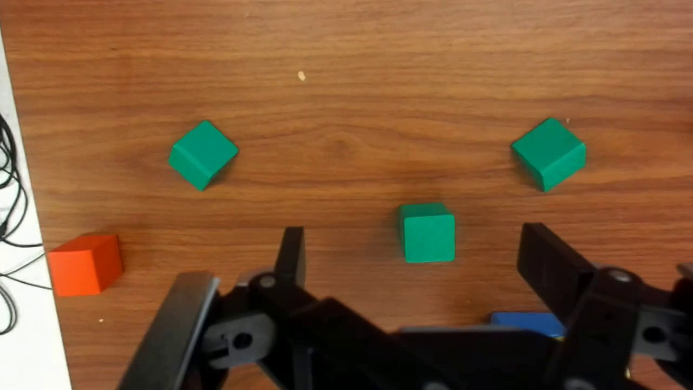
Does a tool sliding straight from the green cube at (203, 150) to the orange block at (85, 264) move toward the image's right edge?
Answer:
No.
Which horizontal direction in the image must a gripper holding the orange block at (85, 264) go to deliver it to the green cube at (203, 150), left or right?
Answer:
Right.
